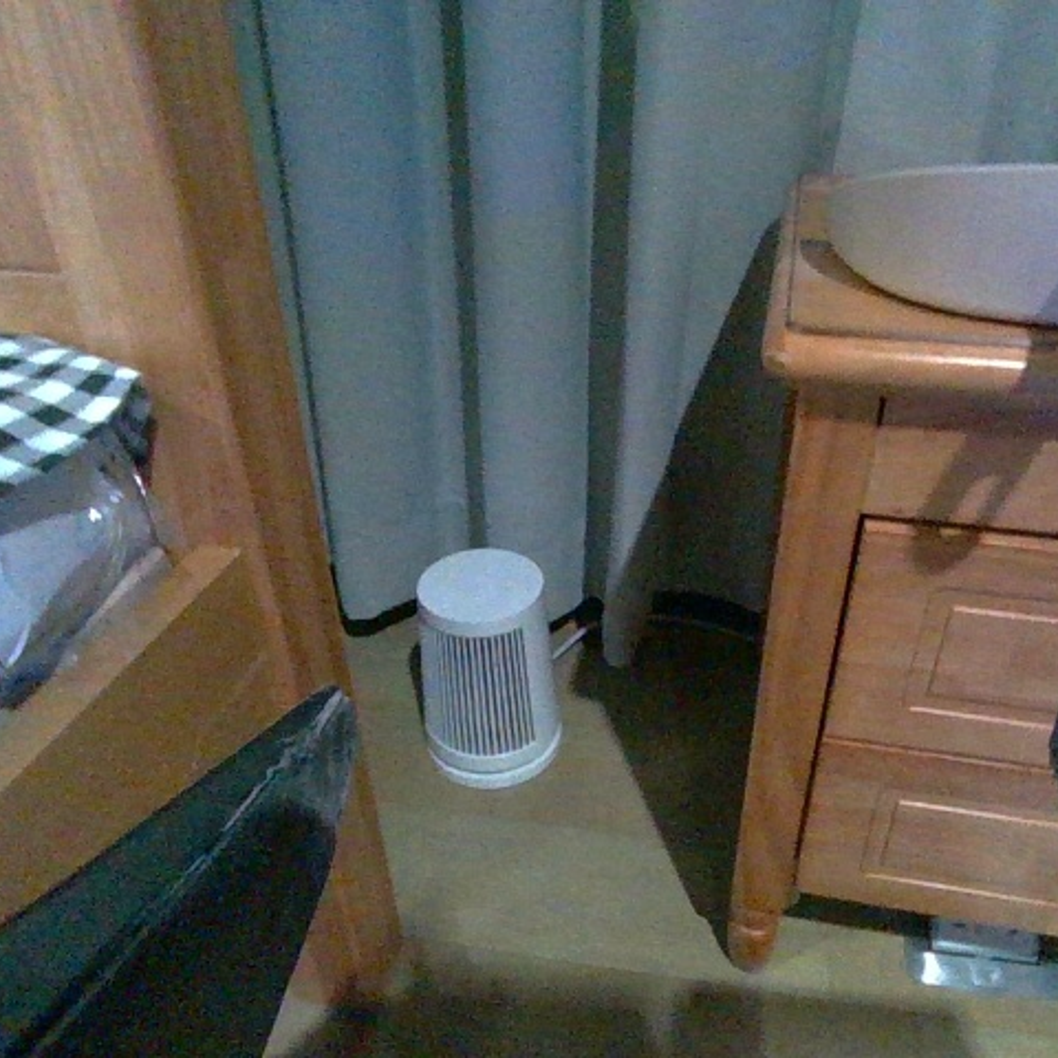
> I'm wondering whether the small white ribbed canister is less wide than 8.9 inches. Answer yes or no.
yes
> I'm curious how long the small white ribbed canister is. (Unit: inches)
~9 inches
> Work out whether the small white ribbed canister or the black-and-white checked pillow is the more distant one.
the small white ribbed canister
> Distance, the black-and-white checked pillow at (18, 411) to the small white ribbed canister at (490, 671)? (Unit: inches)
~19 inches
